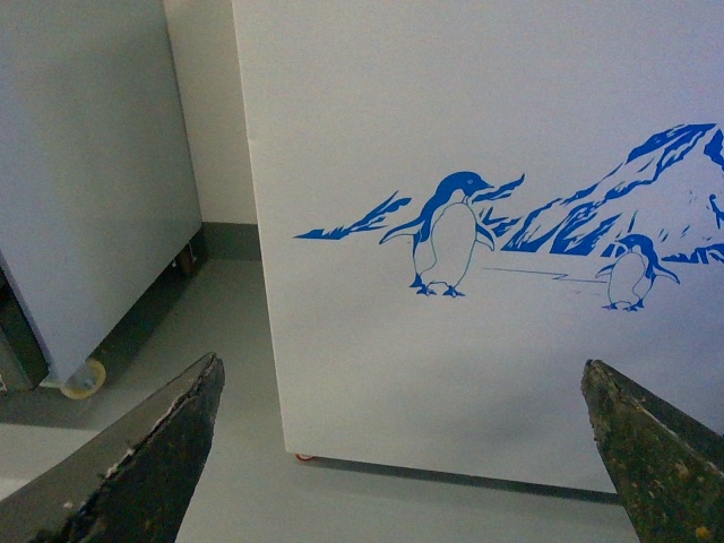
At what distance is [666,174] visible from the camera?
347 millimetres

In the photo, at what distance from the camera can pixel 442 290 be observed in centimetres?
42.6

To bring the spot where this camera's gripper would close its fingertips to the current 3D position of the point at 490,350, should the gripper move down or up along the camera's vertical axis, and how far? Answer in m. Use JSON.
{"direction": "down", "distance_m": 0.051}

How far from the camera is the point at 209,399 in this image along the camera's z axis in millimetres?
92

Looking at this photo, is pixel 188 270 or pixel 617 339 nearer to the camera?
pixel 617 339

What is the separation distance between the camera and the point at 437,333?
0.453 m

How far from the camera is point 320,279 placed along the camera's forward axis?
442mm

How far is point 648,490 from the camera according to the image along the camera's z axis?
79 millimetres

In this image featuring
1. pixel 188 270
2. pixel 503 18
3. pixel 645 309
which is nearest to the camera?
pixel 503 18

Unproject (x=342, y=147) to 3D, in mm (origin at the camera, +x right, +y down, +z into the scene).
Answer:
(-16, -107, 371)

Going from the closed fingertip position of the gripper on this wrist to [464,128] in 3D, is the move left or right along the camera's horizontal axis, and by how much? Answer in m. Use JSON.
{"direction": "right", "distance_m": 0.071}

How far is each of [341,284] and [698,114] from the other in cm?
31.4

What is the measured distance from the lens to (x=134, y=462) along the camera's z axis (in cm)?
6.8

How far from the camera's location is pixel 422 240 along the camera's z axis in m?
0.403

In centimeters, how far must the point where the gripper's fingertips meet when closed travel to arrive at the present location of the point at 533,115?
30.3

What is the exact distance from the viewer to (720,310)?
1.313 feet

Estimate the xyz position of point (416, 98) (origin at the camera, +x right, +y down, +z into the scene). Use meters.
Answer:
(0.042, -0.136, 0.344)

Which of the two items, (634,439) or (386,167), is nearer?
(634,439)

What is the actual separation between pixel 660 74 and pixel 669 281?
0.176 m

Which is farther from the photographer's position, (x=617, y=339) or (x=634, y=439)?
(x=617, y=339)

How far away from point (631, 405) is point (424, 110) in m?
0.304

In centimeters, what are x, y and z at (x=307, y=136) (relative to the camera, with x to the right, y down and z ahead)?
(-4.5, -11.6, 37.0)

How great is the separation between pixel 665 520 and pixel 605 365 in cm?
2.9

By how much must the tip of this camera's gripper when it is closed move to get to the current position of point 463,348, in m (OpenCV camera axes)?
(0.094, 0.051, 0.356)

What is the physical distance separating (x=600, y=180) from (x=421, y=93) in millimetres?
158

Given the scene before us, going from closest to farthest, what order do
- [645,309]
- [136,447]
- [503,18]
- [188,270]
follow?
[136,447], [503,18], [645,309], [188,270]

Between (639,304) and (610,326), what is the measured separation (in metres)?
0.032
